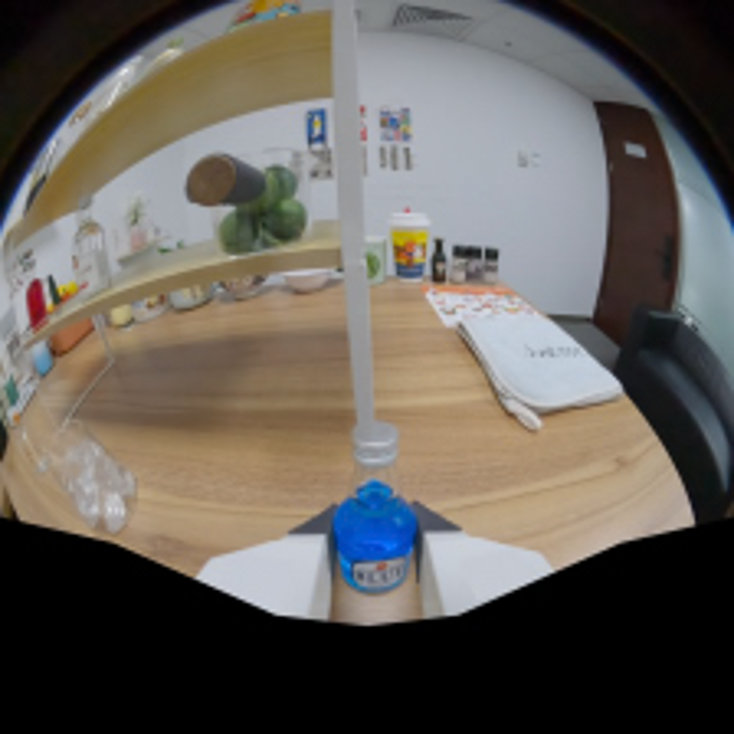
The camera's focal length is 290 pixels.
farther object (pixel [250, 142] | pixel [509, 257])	Pixel [509, 257]
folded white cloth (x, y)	[542, 365]
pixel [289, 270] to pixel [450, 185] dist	1995 millimeters
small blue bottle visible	Yes
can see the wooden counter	Yes
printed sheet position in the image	[476, 306]
